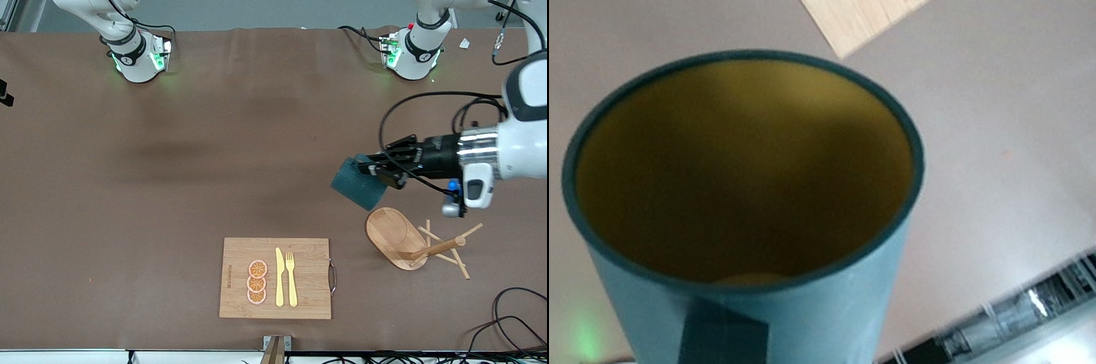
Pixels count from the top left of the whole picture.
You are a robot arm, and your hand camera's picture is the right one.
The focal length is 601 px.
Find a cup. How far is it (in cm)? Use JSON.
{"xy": [744, 246], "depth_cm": 21.3}
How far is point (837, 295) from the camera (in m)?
0.129
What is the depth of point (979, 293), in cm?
142.0
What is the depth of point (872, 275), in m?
0.133
